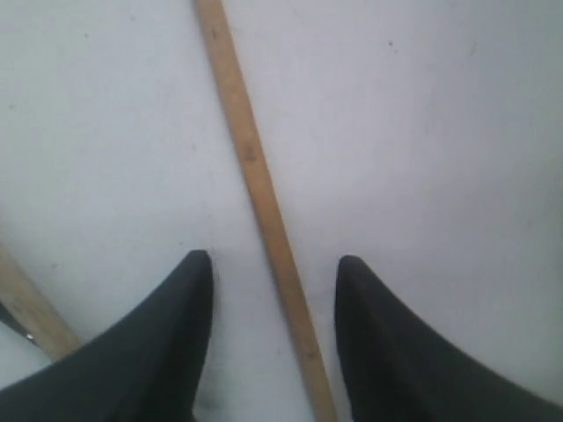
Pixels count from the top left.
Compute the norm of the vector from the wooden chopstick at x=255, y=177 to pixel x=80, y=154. 44 millimeters
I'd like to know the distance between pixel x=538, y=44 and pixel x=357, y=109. 54 millimeters
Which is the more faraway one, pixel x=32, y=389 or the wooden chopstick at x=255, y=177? the wooden chopstick at x=255, y=177
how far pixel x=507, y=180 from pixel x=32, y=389 126 millimeters
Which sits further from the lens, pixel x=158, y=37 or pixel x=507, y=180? pixel x=507, y=180
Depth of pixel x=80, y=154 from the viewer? 108 millimeters
